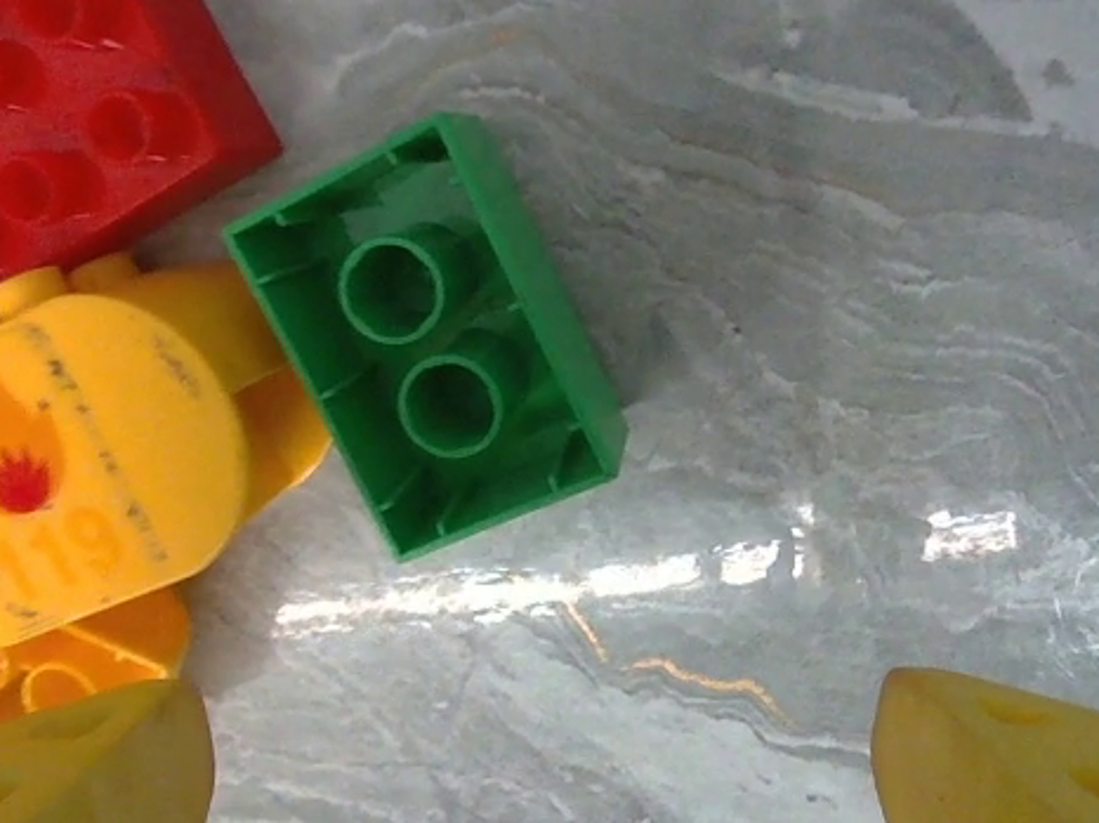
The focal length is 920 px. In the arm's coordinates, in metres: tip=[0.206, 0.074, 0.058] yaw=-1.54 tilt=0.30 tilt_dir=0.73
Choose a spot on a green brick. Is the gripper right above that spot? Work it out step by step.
Green brick: at (402, 277)
Where the gripper would land: (602, 541)
Offset right in the picture ~ -0.027 m
Offset up in the picture ~ 0.040 m
Picture right, in the arm's axes = (cos(yaw), sin(yaw)) = (cos(-1.54), sin(-1.54)) = (0.031, -1.000)
Picture up, in the arm's axes = (-sin(yaw), cos(yaw)) = (1.000, 0.031)
Move = offset right * picture right + offset up * picture up = -0.027 * (0.031, -1.000) + 0.040 * (1.000, 0.031) = (0.039, 0.028) m
Target = tip + move = (0.206, 0.074) + (0.039, 0.028) = (0.245, 0.102) m
Length of the move = sqrt(0.039**2 + 0.028**2) = 0.048 m
Lined up (within 0.02 m)? 0.048 >= 0.02, so no
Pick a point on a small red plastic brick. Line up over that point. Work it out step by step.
Small red plastic brick: at (83, 109)
Where the gripper would land: (602, 541)
Offset right in the picture ~ -0.064 m
Offset up in the picture ~ 0.063 m
Picture right, in the arm's axes = (cos(yaw), sin(yaw)) = (cos(-1.54), sin(-1.54)) = (0.031, -1.000)
Picture up, in the arm's axes = (-sin(yaw), cos(yaw)) = (1.000, 0.031)
Move = offset right * picture right + offset up * picture up = -0.064 * (0.031, -1.000) + 0.063 * (1.000, 0.031) = (0.061, 0.066) m
Target = tip + move = (0.206, 0.074) + (0.061, 0.066) = (0.267, 0.140) m
Length of the move = sqrt(0.061**2 + 0.066**2) = 0.090 m
Lined up to begin with (within 0.02 m)? 0.090 >= 0.02, so no
